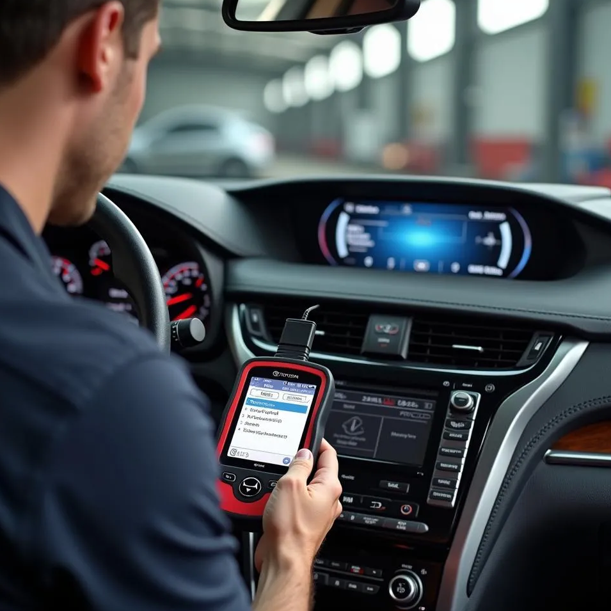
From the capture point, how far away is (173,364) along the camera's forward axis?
82 cm

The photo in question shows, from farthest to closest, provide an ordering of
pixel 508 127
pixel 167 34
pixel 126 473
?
pixel 167 34 > pixel 508 127 > pixel 126 473

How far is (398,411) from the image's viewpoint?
2.14m

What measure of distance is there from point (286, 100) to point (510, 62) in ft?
86.1

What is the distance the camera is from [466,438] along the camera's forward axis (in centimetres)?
204

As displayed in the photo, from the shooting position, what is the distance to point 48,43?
859mm

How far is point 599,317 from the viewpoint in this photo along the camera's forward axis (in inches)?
81.7

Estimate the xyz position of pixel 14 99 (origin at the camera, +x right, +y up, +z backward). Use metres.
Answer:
(-0.26, 0.19, -0.86)

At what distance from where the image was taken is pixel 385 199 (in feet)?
8.53

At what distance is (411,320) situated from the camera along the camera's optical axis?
89.0 inches

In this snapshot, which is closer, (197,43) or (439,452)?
(439,452)

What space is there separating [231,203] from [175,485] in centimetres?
201

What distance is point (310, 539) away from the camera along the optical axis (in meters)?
1.28

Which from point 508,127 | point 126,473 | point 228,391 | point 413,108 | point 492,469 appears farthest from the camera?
point 413,108

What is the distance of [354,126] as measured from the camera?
28.1 metres

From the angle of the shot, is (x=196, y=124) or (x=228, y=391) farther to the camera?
(x=196, y=124)

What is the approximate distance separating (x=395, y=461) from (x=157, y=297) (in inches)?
28.5

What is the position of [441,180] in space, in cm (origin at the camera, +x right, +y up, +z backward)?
(35, 32, -244)

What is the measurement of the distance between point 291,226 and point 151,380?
2.06 metres

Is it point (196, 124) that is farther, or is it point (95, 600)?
point (196, 124)

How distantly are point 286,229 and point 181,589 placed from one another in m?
2.07

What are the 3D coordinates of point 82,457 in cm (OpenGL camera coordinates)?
(-17, -12, -73)

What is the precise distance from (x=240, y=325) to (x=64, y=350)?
171 cm
